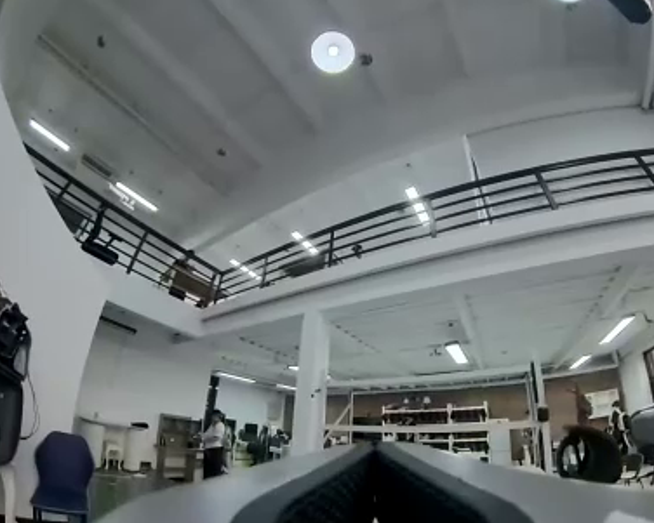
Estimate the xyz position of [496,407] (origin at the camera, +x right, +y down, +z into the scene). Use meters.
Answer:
(4.529, 3.849, 5.403)

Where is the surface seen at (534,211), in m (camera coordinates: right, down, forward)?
(2.110, -0.629, 2.258)

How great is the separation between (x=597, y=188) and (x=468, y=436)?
20.963 feet

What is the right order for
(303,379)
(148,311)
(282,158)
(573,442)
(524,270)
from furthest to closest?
(282,158) > (148,311) > (303,379) > (524,270) > (573,442)

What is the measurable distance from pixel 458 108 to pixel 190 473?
8.195 metres

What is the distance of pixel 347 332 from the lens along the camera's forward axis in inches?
160.88

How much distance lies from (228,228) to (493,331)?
5.616m

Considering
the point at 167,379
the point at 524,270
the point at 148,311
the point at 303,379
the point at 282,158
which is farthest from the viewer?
the point at 282,158

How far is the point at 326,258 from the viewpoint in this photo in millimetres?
3896

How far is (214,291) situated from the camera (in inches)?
193.61

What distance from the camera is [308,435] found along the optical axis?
6.938 feet

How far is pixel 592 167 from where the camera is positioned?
2.150 metres

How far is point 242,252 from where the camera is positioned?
873.1 cm

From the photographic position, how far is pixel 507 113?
319.2 cm

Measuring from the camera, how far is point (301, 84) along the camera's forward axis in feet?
15.153

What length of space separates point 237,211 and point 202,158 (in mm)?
1524

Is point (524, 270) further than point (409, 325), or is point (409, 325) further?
point (409, 325)

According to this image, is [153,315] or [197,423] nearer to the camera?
[153,315]

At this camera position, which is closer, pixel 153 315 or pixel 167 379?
pixel 153 315

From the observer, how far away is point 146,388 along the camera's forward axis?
424.1 centimetres

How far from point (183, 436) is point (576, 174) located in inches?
301.20

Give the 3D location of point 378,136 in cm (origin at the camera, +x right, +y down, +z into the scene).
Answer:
(80.5, -215.8, 437.1)

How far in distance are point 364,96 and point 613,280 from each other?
4899 mm
